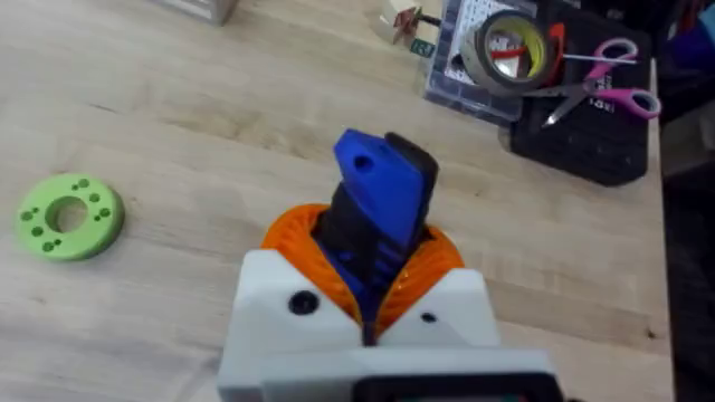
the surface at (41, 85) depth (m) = 0.456
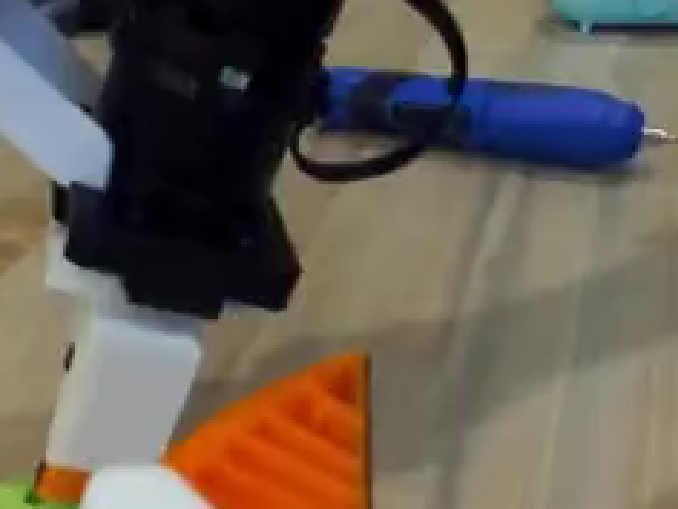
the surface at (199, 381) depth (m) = 0.458
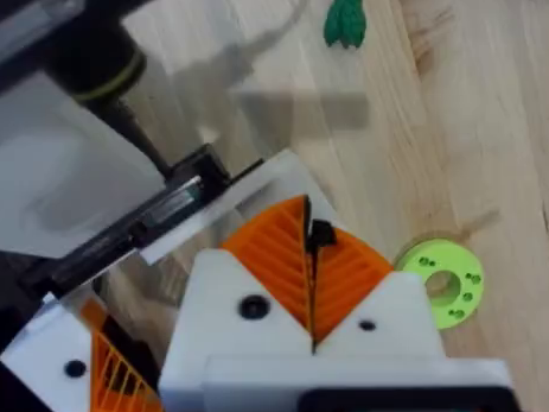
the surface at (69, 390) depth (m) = 0.227
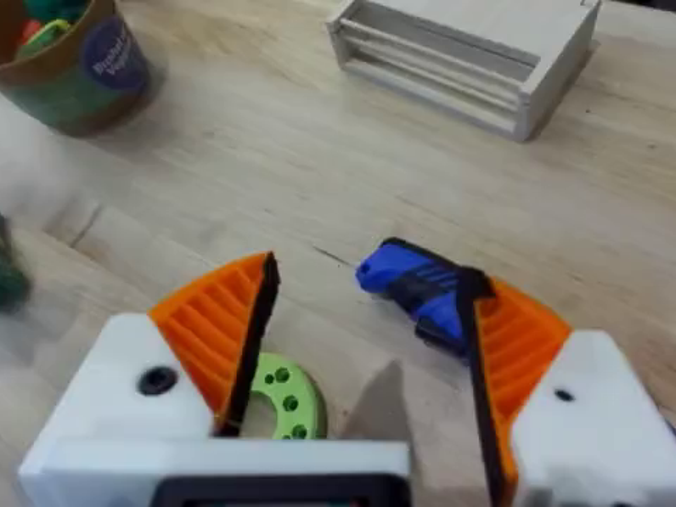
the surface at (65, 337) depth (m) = 0.408
